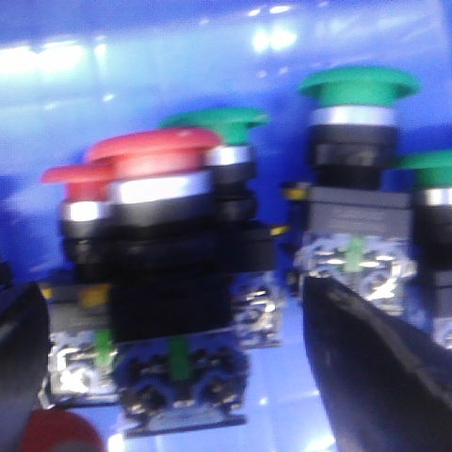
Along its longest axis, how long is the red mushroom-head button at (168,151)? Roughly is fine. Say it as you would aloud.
four centimetres

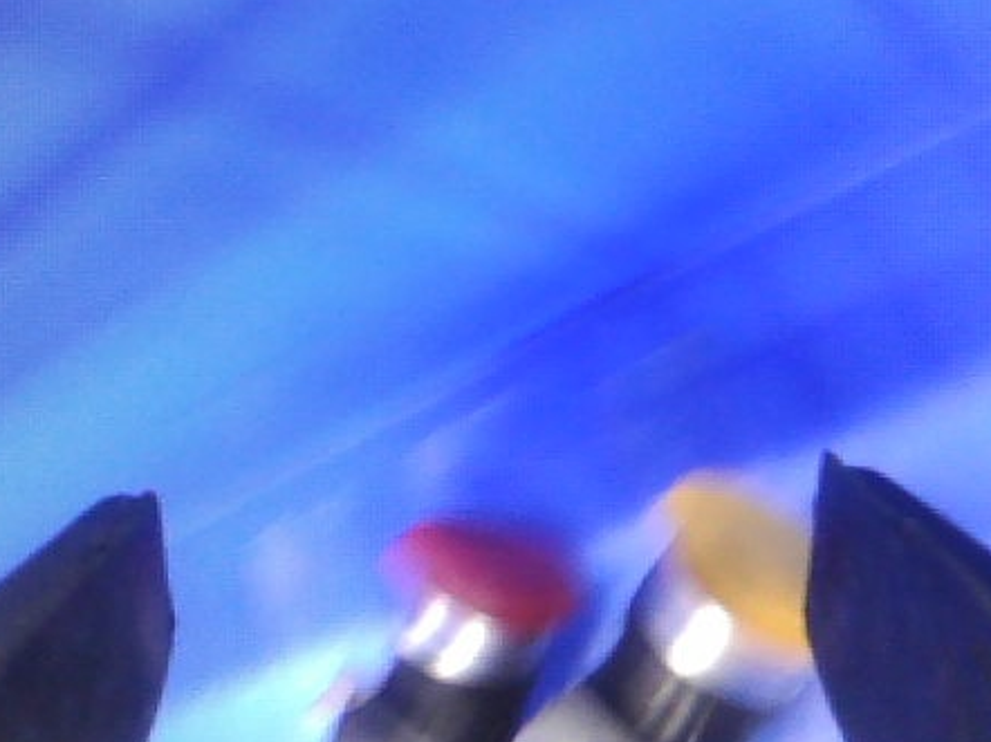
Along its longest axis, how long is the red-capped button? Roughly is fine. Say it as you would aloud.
three centimetres

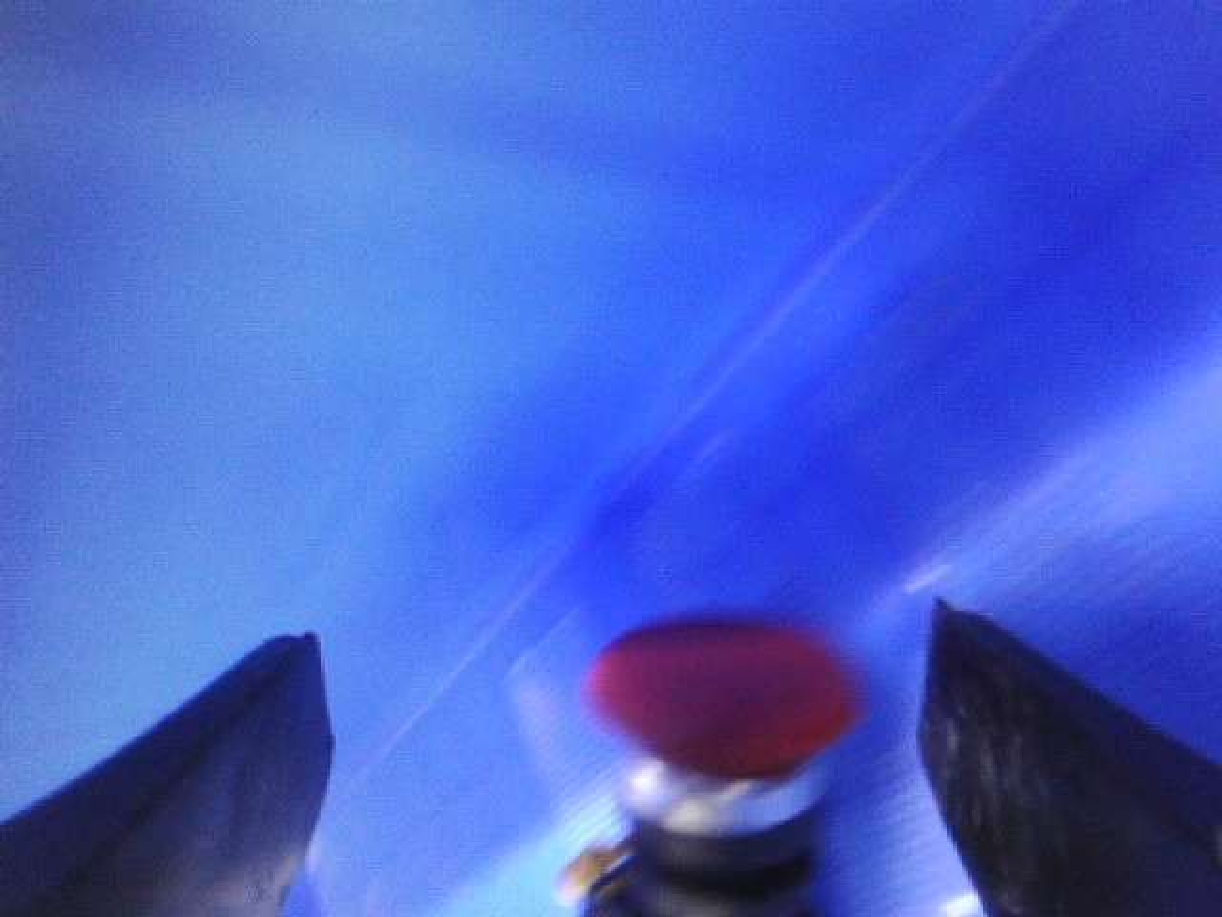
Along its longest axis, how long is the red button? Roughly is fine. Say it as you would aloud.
four centimetres

